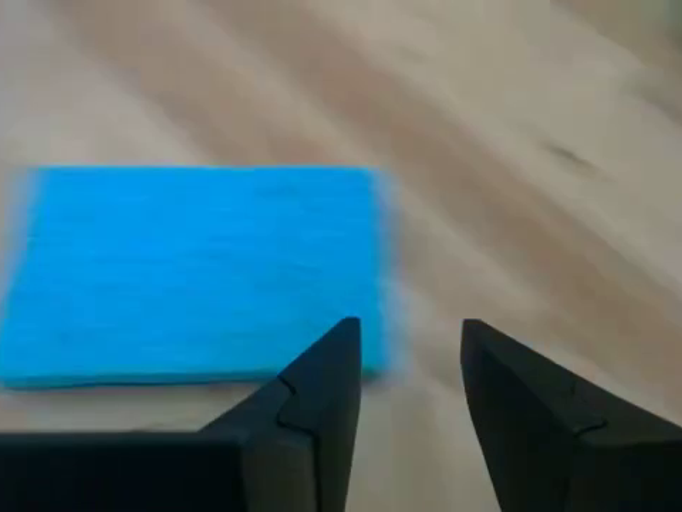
the sponge camera distance (centimeters): 13.3
fingertip-to-sponge lateral offset (centimeters; positive means right): -6.2
